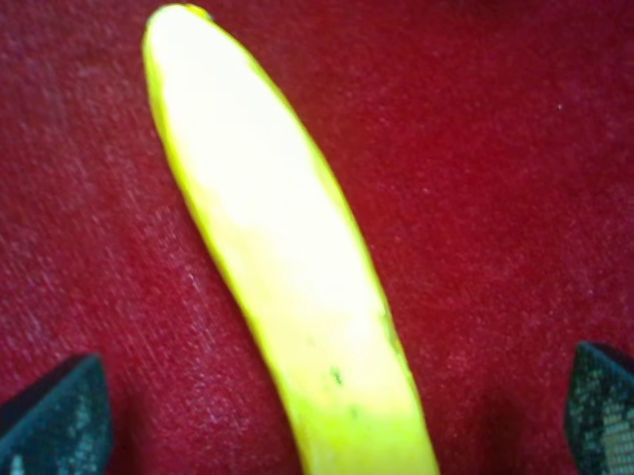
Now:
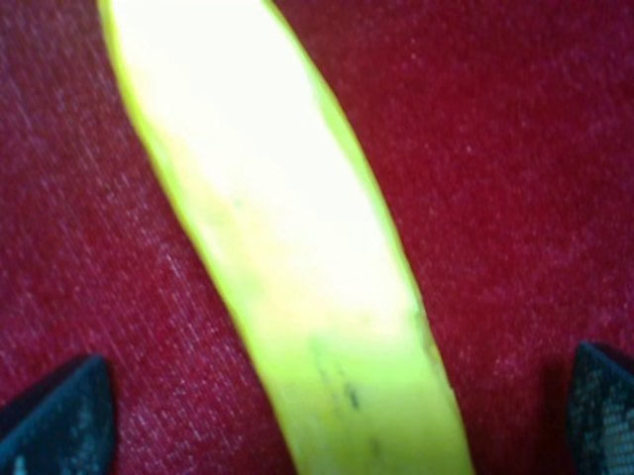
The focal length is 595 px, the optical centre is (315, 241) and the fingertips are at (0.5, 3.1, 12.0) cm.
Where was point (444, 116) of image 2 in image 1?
[406, 164]
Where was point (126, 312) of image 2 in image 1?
[157, 319]
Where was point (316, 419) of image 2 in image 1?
[310, 394]
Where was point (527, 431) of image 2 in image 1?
[475, 414]
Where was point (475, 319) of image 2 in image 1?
[433, 323]
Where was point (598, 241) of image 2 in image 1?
[528, 261]
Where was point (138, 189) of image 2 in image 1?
[168, 223]
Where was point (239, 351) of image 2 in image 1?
[246, 351]
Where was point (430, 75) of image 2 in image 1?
[395, 134]
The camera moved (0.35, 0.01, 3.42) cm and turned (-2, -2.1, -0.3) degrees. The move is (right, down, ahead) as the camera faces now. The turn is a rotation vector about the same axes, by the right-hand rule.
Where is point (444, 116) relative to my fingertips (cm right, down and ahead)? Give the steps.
Same point in image 1: (406, 164)
Lens distortion: small
With the camera's turn undone = (406, 164) rotated by (2, 2.1, 0.3) degrees = (429, 143)
Parallax in y = 143 − 116 = 27 px
Pixels from centre = 143 − 241 = -98 px
Depth = (focal length × move down − pixels from centre × move ahead) / parallax = (595 × 0.01 − (-98) × 3.42) / 27 = (5.95 − (-335.16)) / 27 = 341.11 / 27 = 12.6 cm
Right of the camera = (x − centre x) × depth / focal length = (444 − 315) × 12.6 / 595 = 2.7 cm
Down from the camera = (y − centre y) × depth / focal length = (116 − 241) × 12.6 / 595 = -2.6 cm
Offset = (right, down, depth) − fingertips = (2.7, -2.6, 12.6) − (0.5, 3.1, 12.0) = (2.2, -5.7, 0.6) cm
Between the fingers? no
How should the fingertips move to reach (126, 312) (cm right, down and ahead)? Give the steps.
Same point in image 1: (157, 319)
Lens distortion: small
With the camera's turn undone = (157, 319) rotated by (2, 2.1, 0.3) degrees = (180, 297)
Parallax in x = 180 − 126 = 54 px
Pixels from centre = 180 − 315 = -135 px
Depth = (focal length × move right − pixels from centre × move ahead) / parallax = (595 × 0.35 − (-135) × 3.42) / 54 = (208.25 − (-461.7)) / 54 = 669.95 / 54 = 12.4 cm
Right of the camera = (x − centre x) × depth / focal length = (126 − 315) × 12.4 / 595 = -3.9 cm
Down from the camera = (y − centre y) × depth / focal length = (312 − 241) × 12.4 / 595 = 1.5 cm
Offset = (right, down, depth) − fingertips = (-3.9, 1.5, 12.4) − (0.5, 3.1, 12.0) = (-4.4, -1.6, 0.4) cm
Between the fingers? maybe
